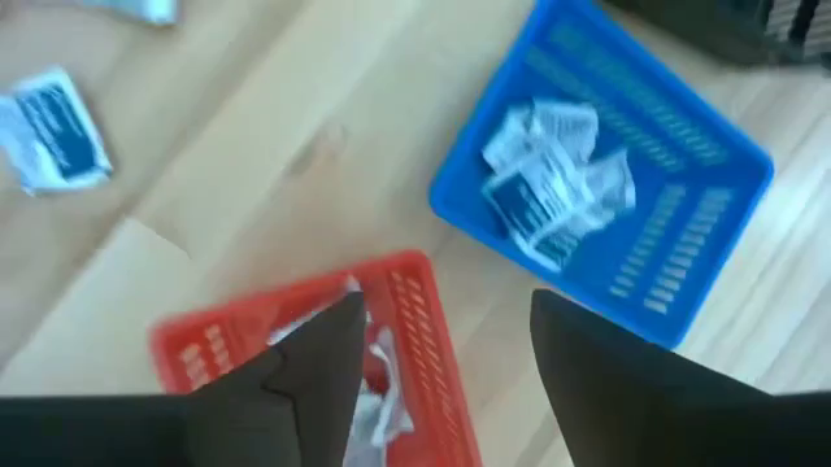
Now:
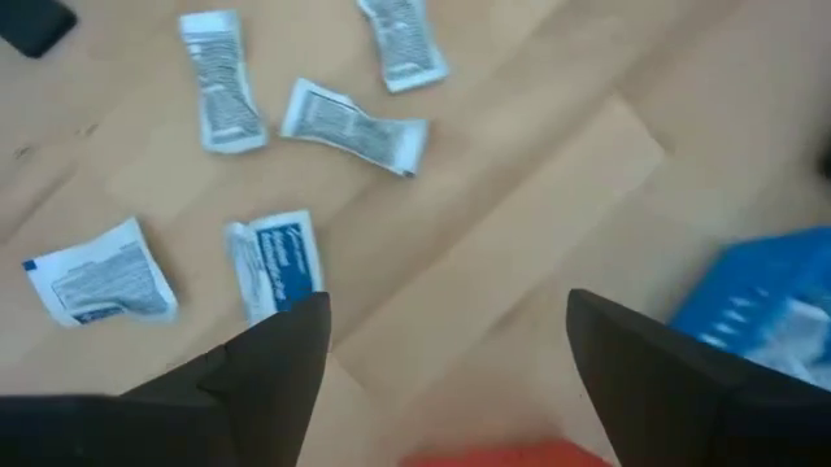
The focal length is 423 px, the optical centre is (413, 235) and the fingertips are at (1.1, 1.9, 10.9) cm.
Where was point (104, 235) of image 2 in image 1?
out of view
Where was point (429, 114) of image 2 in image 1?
out of view
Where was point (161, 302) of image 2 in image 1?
out of view
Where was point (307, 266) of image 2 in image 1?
[82, 128]
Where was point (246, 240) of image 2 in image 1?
[9, 110]
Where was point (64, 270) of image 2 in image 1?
out of view
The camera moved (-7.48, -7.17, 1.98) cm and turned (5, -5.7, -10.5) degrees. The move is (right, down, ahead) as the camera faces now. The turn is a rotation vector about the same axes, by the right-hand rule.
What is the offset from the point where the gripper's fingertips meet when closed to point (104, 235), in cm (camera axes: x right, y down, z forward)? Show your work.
Match in image 1: out of view, so can't triangulate
Depth ≈ 18.2 cm
Right of the camera ≈ -13.5 cm
Down from the camera ≈ 0.0 cm
Offset = (right, down, depth) - fingertips = (-13.5, 0.0, 18.2) - (1.1, 1.9, 10.9) = (-14.6, -1.9, 7.3) cm
Would the fingertips close on that exact spot? no
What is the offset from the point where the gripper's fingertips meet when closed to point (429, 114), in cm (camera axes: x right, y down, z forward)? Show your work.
Match in image 1: out of view, so can't triangulate
Depth ≈ 19.8 cm
Right of the camera = (x - centre x) × depth / focal length = (429 - 413) × 19.8 / 423 = 0.7 cm
Down from the camera = (y - centre y) × depth / focal length = (114 - 235) × 19.8 / 423 = -5.7 cm
Offset = (right, down, depth) - fingertips = (0.7, -5.7, 19.8) - (1.1, 1.9, 10.9) = (-0.4, -7.6, 8.9) cm
Would the fingertips close on that exact spot? no
